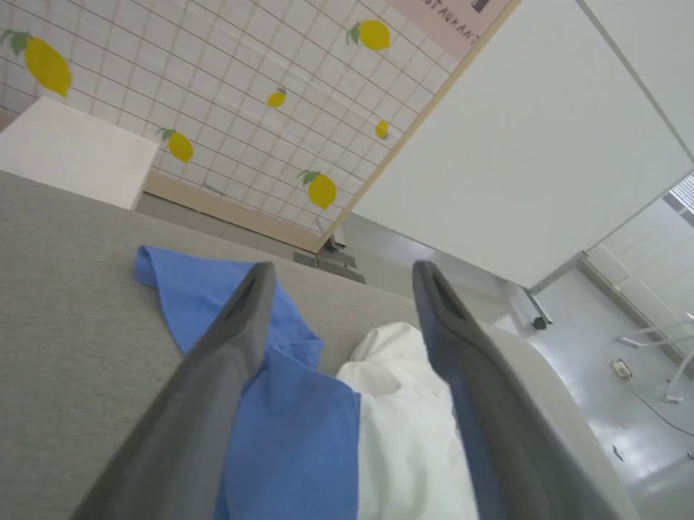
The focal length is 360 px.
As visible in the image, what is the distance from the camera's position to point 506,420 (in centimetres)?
7.0

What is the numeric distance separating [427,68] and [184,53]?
471 millimetres

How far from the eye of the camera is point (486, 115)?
1.016m

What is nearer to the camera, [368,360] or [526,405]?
[526,405]

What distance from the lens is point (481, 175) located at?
1.170m

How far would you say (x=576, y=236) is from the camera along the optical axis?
4.844 feet

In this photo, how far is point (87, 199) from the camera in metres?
0.291

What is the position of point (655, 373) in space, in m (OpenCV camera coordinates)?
(1.892, 0.697, 2.219)

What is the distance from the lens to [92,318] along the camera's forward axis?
0.223 m

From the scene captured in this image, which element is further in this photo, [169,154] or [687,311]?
[687,311]

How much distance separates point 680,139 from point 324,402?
1.592 m

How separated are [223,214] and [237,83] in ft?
1.094

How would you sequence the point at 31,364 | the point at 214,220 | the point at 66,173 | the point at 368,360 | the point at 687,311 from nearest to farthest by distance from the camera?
the point at 31,364
the point at 368,360
the point at 66,173
the point at 214,220
the point at 687,311

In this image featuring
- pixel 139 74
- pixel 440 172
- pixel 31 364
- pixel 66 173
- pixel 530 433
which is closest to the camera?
pixel 530 433

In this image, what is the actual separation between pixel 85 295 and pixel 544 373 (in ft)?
2.186

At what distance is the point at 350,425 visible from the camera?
0.638ft

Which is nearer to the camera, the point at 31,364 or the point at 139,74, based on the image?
the point at 31,364

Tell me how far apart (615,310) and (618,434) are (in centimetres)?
158.9

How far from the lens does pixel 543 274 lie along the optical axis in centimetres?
162.7

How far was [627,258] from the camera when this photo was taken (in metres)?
2.733

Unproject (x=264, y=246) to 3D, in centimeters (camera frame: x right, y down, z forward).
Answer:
(-22.3, -3.7, 93.7)

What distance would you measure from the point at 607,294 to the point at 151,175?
129.17 inches

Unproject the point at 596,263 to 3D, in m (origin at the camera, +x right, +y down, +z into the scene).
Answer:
(1.967, 0.029, 2.861)
